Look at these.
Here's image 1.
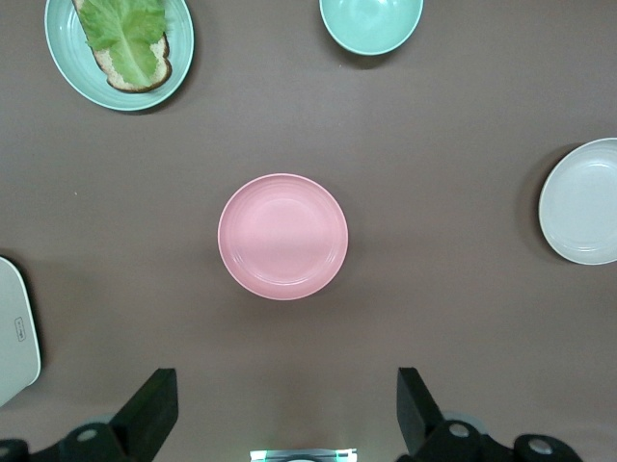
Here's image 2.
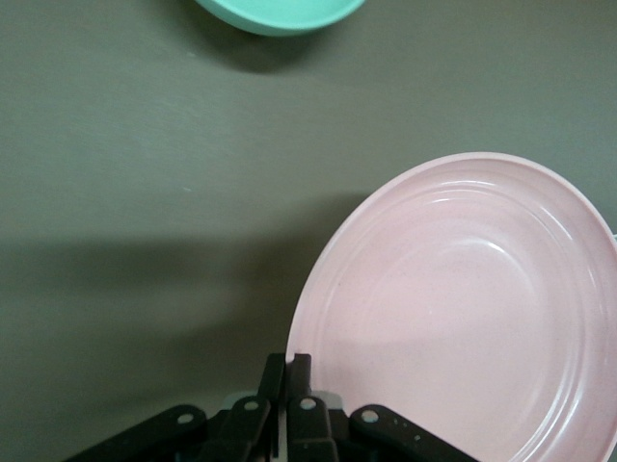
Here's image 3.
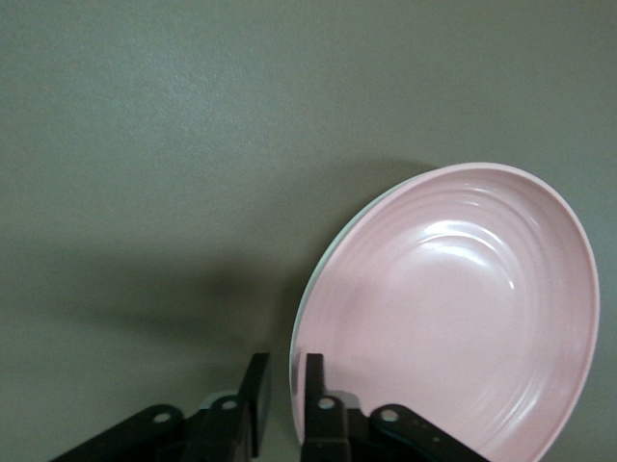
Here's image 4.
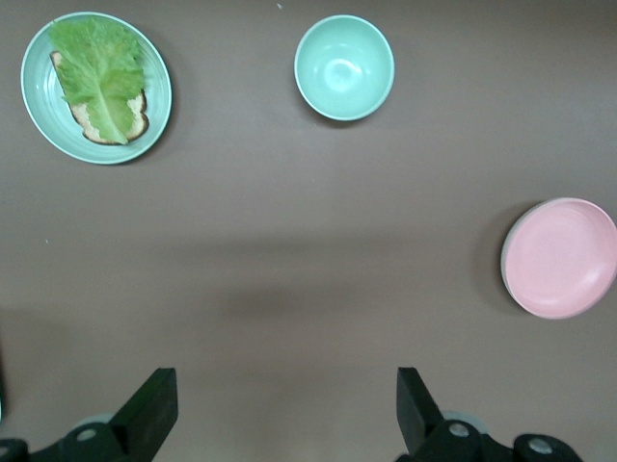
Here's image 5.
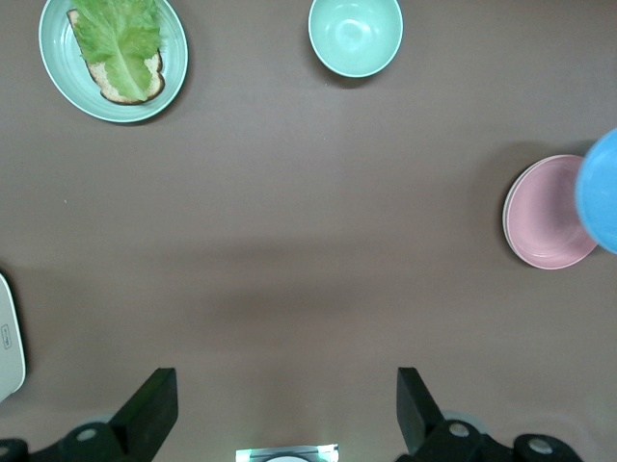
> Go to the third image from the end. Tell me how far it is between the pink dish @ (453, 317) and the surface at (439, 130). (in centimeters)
approximately 11.0 cm
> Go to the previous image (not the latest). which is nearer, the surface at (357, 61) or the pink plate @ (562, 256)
the surface at (357, 61)
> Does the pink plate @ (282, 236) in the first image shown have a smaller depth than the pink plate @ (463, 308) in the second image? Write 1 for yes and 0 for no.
0
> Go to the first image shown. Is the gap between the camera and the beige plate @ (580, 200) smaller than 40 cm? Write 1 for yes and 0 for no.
0
